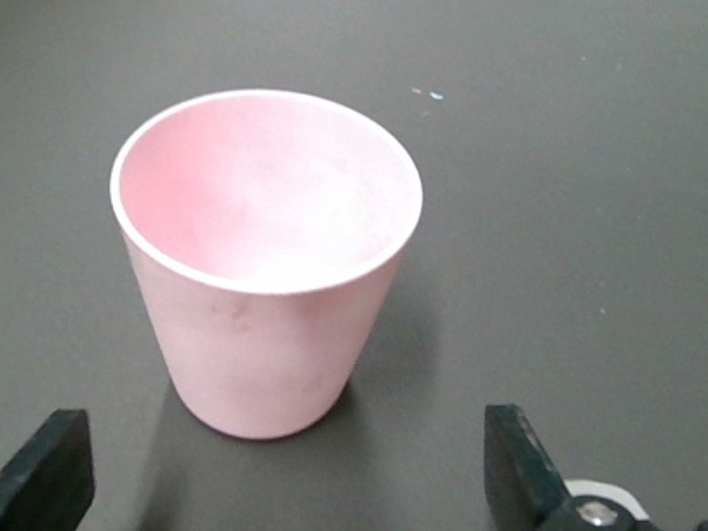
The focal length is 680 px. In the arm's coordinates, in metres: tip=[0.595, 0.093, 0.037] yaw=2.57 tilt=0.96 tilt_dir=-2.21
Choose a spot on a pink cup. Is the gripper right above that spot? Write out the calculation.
Pink cup: pixel (268, 204)
Where the gripper would land: (287, 515)
Offset right in the picture ≈ -0.011 m
Offset up in the picture ≈ 0.077 m
Picture right, in the arm's axes = (cos(yaw), sin(yaw)) = (cos(2.57), sin(2.57)) = (-0.841, 0.541)
Picture up, in the arm's axes = (-sin(yaw), cos(yaw)) = (-0.541, -0.841)
Move = offset right × picture right + offset up × picture up = -0.011 × (-0.841, 0.541) + 0.077 × (-0.541, -0.841) = (-0.032, -0.071) m
Target = tip + move = (0.595, 0.093) + (-0.032, -0.071) = (0.563, 0.022) m
Length of the move = √((-0.032)² + (-0.071)²) = 0.078 m
Lined up (within 0.02 m)? 0.078 ≥ 0.02, so no
